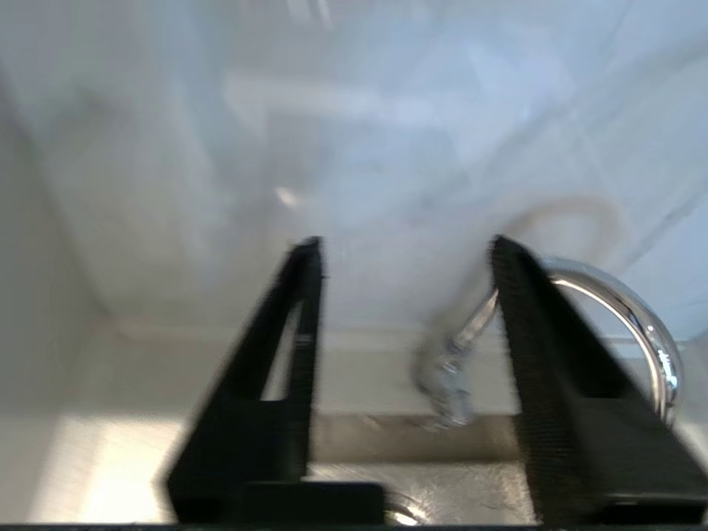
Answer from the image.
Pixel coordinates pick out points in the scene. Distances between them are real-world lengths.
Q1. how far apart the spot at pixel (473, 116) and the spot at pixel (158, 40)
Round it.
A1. 23 cm

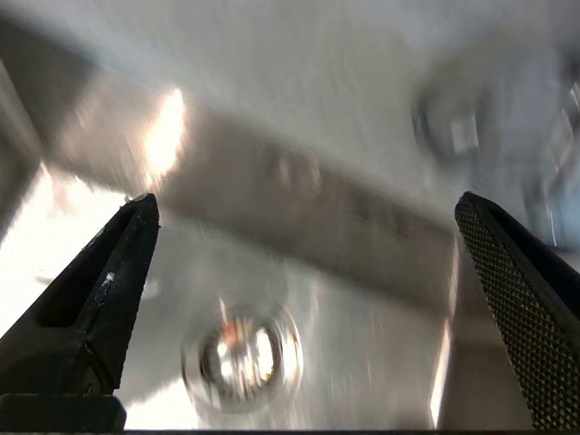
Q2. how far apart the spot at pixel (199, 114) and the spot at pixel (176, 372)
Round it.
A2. 27 cm

